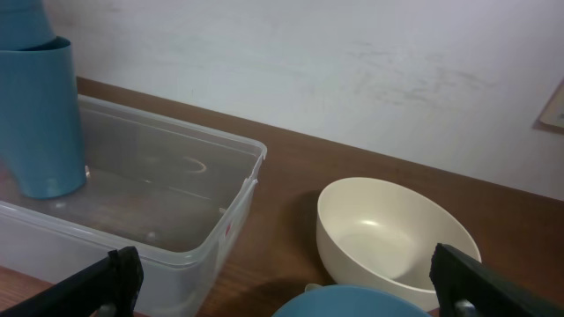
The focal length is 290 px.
Determine whether the container @ <161, 202> must be displaced right or left in the image frame to align with the gripper. right
left or right: which way does the container @ <161, 202> go to reach the blue cup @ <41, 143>? left
Compared to the blue cup, is the container @ <161, 202> down or up on screen? down
would the gripper's fingertips end up beyond the container @ <161, 202> after going 500 millimetres forward? Yes or no? Yes.
